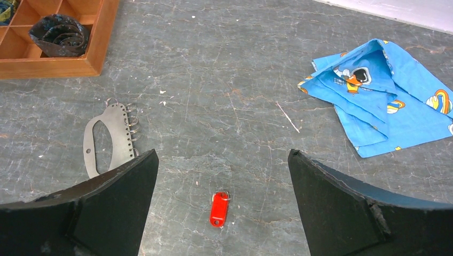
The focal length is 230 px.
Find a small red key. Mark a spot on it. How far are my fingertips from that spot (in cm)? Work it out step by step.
Where the fingertips would meet: at (222, 154), depth: about 15.0 cm
Small red key: at (220, 197), depth: about 34.0 cm
Forward = object depth - fingertip depth = 34.0 - 15.0 = 19.0 cm
Right of the fingertips: about -0.5 cm
Down from the fingertips: about 8.5 cm
Distance = sqrt(forward^2 + right^2 + down^2) = sqrt(19.0^2 + (-0.5)^2 + 8.5^2) = 20.8 cm
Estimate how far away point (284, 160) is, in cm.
36.6
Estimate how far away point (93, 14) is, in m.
0.515
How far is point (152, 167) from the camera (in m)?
0.138
